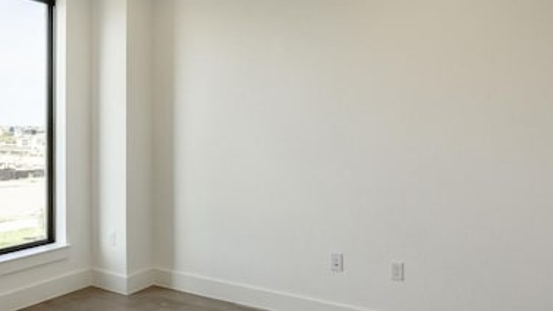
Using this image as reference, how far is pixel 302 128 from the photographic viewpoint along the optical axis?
366 centimetres

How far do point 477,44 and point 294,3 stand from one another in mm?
1260

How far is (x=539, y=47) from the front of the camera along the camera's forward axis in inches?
118

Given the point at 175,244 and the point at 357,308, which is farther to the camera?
the point at 175,244

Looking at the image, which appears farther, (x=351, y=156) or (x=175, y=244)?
(x=175, y=244)

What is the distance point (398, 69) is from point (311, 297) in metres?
1.68

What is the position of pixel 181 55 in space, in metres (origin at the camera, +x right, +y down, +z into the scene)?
(-0.81, -0.85, 4.13)

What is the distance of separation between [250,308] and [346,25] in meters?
2.19

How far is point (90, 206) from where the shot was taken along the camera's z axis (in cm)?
418

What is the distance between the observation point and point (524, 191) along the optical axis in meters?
3.07

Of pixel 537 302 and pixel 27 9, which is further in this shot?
pixel 27 9

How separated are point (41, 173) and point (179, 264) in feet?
4.55

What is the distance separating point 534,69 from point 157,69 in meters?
2.75

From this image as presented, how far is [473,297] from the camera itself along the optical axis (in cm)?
319

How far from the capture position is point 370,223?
346cm

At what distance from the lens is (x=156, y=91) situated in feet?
13.9

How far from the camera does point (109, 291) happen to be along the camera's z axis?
4063 millimetres

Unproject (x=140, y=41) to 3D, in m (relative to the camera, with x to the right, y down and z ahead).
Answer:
(-1.16, -0.97, 4.11)

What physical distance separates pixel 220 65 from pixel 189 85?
339 millimetres

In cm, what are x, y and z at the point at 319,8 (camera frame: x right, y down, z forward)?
(29, -104, 358)

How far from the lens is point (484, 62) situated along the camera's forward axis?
3.12 meters
